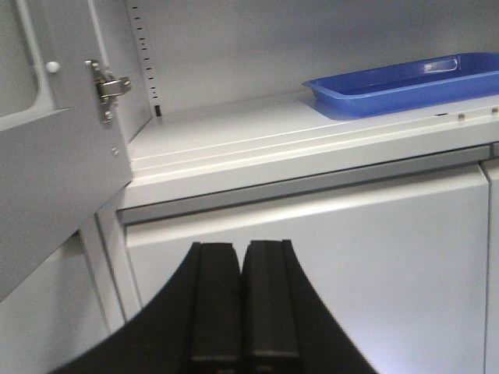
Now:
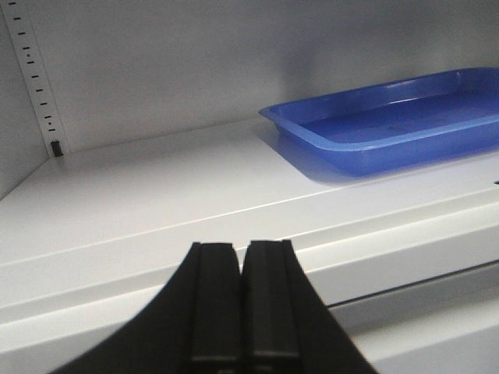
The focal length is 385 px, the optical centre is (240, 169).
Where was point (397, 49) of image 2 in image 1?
[415, 38]
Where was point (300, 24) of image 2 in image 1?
[337, 19]
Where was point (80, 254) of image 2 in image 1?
[200, 151]
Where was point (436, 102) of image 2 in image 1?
[435, 77]
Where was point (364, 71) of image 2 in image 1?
[387, 55]
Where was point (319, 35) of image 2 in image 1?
[351, 28]
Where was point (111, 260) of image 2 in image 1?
[218, 152]
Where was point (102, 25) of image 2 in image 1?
[193, 23]
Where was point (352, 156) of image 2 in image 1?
[354, 102]
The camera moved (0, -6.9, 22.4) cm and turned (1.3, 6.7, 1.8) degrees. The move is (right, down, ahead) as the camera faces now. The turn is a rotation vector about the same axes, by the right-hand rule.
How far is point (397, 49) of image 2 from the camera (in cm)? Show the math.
Same point in image 1: (415, 38)
Lens distortion: small
Corrected for the turn = (415, 38) rotated by (-1.3, -6.7, -1.8) degrees = (358, 49)
Shift in x = 358 - 397 = -39 px
Pixels from centre = 358 - 240 = 118 px
Depth = (focal length * move right - pixels from centre * move ahead) / shift = (385 * 0 - 118 * 22.4) / (-39) = (0 - 2643.2) / (-39) = -2643.2 / (-39) = 67.8 cm
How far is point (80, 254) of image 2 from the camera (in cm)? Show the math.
Same point in image 1: (200, 151)
Lens distortion: small
Corrected for the turn = (200, 151) rotated by (-1.3, -6.7, -1.8) degrees = (153, 161)
Shift in y = 161 - 254 = -93 px
Pixels from centre = 161 - 169 = -8 px
Depth = (focal length * move down - pixels from centre * move ahead) / shift = (385 * (-6.9) - (-8) * 22.4) / (-93) = (-2656.5 - (-179.2)) / (-93) = -2477.3 / (-93) = 26.6 cm
